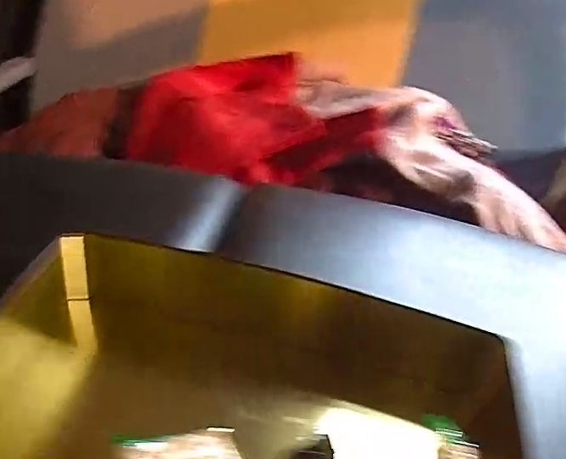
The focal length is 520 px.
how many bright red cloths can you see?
There is one bright red cloth, in the pile at the top.

Can you estimate how far the spot @ (296, 323) is from the spot @ (296, 1)? In inches, please. Round it. Write numbers in words.
thirty-one inches

For this image, determine the depth of the spot @ (296, 1). In inches, please. Round it. Write numbers in words.
thirty-six inches

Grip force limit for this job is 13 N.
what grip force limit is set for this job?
The grip force limit is 13 N.

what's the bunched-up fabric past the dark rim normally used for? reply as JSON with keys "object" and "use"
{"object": "bunched-up fabric, probably clothing", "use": "most likely being worn"}

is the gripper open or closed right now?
Can't tell, since no gripper jaws can be made out clearly in this view.

